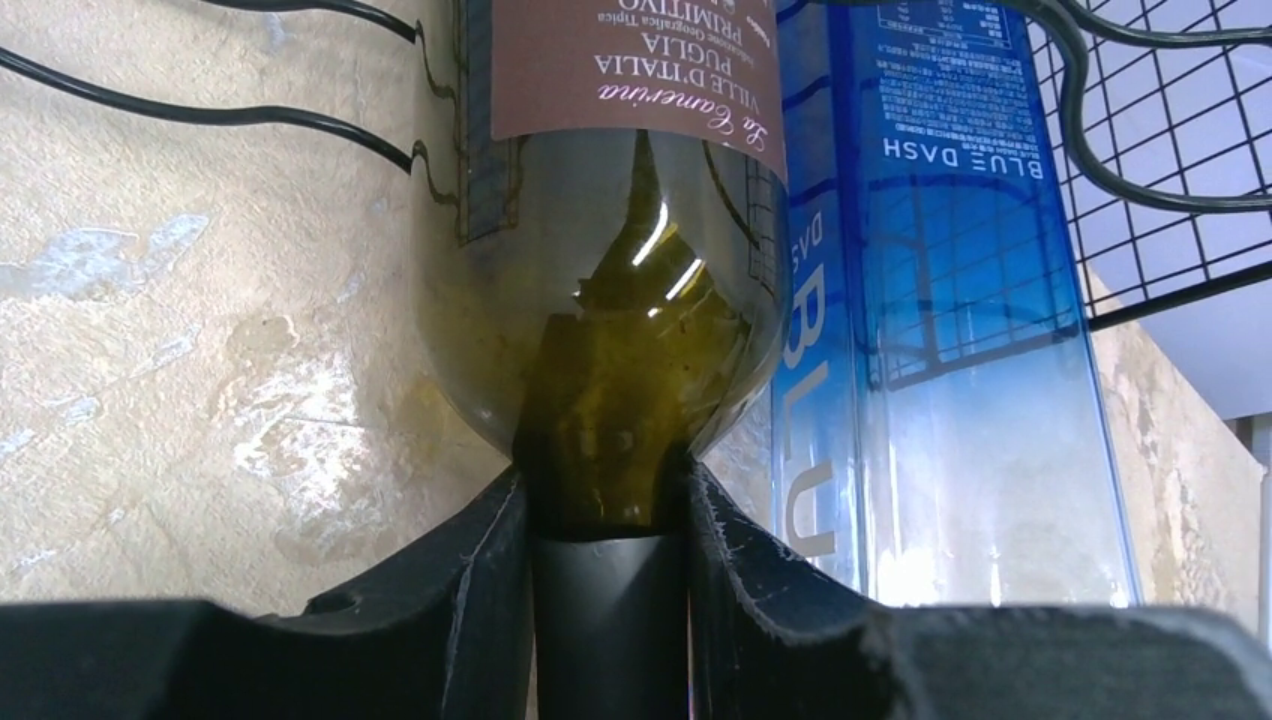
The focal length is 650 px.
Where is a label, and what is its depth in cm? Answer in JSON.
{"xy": [602, 63], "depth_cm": 9.7}
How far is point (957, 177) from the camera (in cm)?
15.3
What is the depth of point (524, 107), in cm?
9.9
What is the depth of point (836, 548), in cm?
13.3
